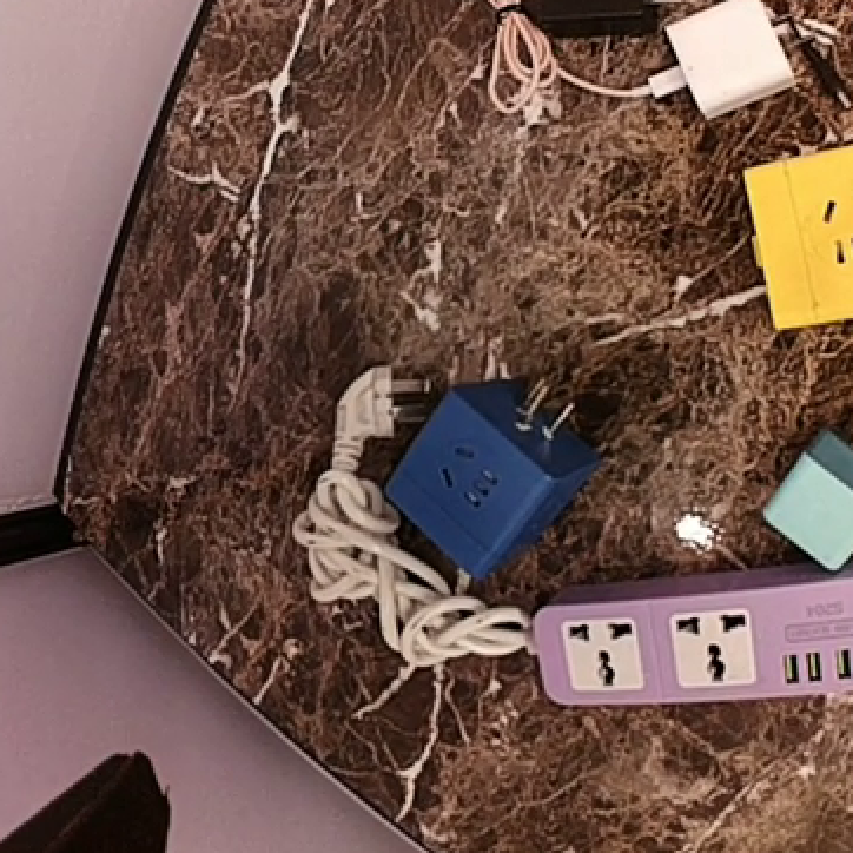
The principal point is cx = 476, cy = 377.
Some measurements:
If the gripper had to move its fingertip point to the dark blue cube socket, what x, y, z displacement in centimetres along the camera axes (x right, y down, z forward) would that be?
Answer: (0.0, -1.3, 23.2)
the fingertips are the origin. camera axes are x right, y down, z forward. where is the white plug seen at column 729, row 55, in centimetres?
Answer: (9.9, -18.3, 20.4)
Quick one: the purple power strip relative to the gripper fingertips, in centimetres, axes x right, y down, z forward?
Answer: (11.6, 4.8, 20.8)
